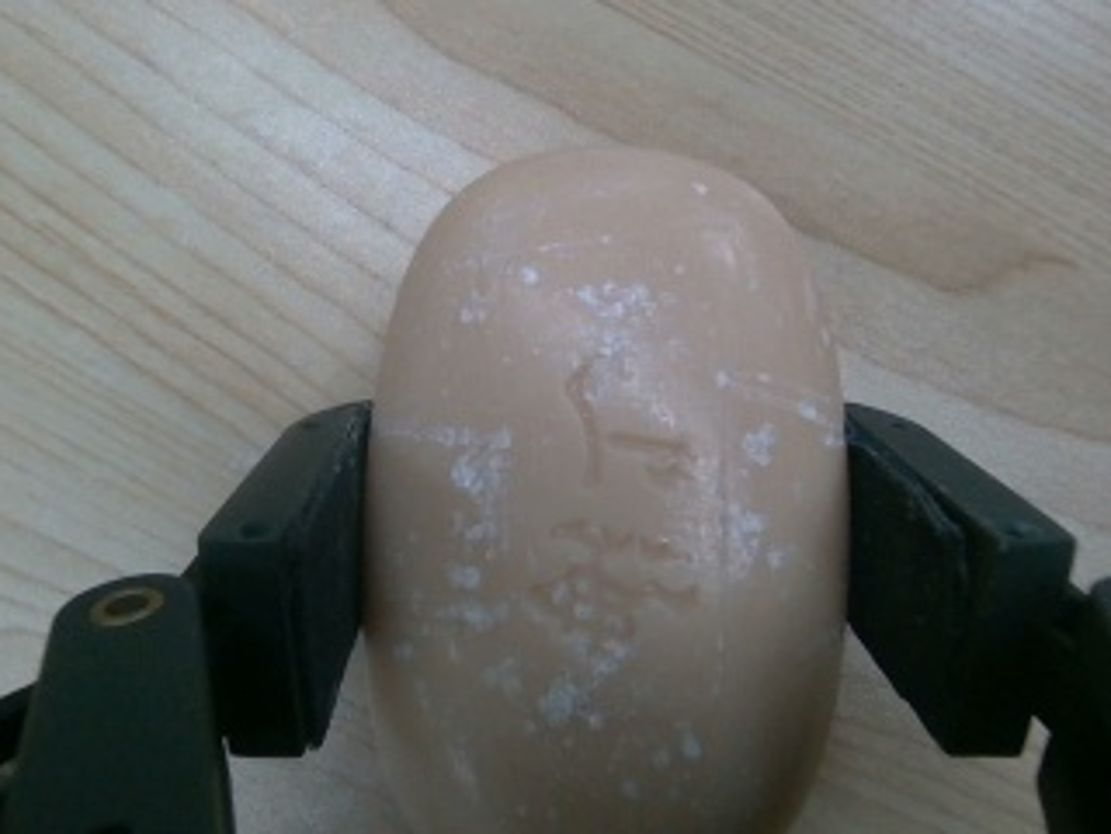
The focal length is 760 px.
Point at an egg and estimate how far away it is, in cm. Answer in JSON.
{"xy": [605, 509], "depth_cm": 6.8}
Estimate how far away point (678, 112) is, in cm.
11.5
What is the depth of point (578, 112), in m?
0.115
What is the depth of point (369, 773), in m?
0.102
